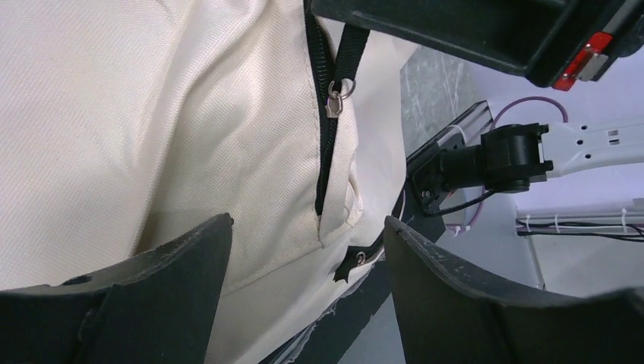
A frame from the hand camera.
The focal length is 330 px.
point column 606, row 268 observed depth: 846 mm.
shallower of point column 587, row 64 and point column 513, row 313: Point column 513, row 313.
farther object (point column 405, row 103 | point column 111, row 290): Point column 405, row 103.
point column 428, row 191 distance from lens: 480 mm.
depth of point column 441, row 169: 504 mm.
